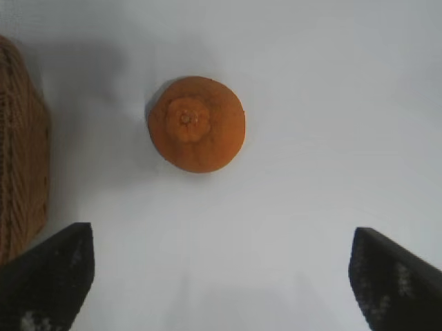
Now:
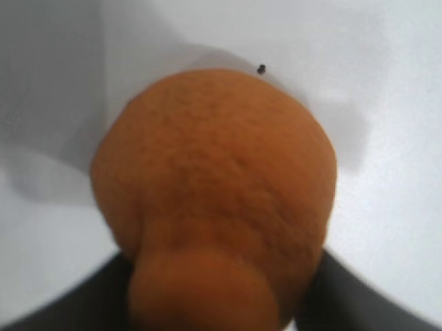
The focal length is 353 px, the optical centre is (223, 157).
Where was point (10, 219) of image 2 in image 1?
[83, 211]
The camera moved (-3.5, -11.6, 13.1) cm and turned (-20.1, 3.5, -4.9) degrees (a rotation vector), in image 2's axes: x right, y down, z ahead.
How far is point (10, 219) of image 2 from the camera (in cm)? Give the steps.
In image 1: (83, 211)
Lens distortion: small
Corrected for the turn = (83, 211) rotated by (20.1, -3.5, 4.9) degrees = (56, 72)
Shift in y = 72 − 219 = -147 px
Pixels from centre = 72 − 157 = -85 px
Depth = (focal length × move down − pixels from centre × move ahead) / shift = (353 × (-11.6) − (-85) × 13.1) / (-147) = (-4094.8 − (-1113.5)) / (-147) = -2981.3 / (-147) = 20.3 cm
